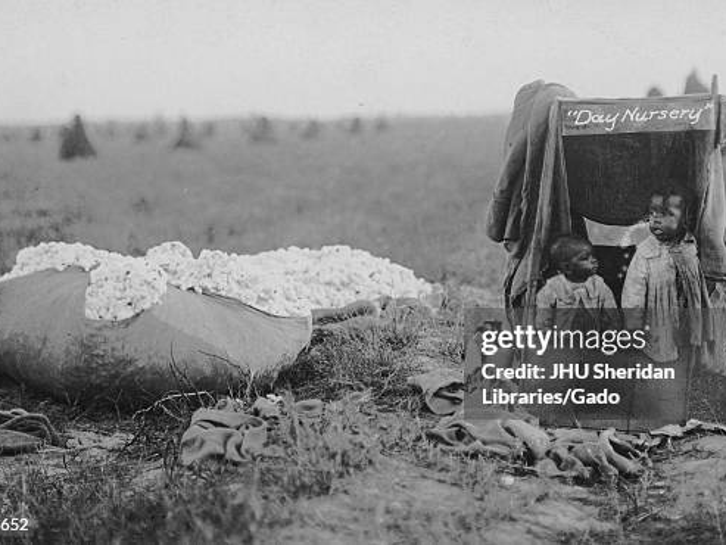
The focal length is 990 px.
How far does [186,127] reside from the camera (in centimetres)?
1005

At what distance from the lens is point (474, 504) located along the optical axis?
380 centimetres

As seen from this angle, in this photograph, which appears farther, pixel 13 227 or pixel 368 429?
pixel 13 227

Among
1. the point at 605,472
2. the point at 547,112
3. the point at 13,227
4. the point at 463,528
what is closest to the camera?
the point at 463,528

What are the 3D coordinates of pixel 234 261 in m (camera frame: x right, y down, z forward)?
(-0.82, -0.07, 6.38)

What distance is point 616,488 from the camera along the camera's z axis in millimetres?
4206

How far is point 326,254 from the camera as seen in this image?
814cm

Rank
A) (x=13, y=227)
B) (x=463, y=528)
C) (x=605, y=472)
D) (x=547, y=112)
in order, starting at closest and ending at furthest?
(x=463, y=528), (x=605, y=472), (x=547, y=112), (x=13, y=227)

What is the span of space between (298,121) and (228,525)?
710cm

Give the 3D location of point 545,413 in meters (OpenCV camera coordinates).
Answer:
(0.94, 0.73, 5.11)

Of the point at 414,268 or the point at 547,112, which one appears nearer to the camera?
the point at 547,112

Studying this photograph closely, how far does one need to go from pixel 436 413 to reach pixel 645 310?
1.19 metres

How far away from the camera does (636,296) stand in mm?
5016

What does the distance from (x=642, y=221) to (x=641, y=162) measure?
0.30m

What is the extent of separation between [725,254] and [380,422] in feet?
6.30

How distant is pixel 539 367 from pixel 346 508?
74.3 inches

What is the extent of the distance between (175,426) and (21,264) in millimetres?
2005

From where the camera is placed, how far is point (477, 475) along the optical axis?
406cm

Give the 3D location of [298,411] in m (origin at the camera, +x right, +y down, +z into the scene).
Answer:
(-0.32, 0.68, 4.85)

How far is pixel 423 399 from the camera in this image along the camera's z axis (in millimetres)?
5315

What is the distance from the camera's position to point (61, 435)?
5440mm

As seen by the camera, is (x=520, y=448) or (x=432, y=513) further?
(x=520, y=448)

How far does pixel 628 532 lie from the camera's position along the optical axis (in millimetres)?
3727
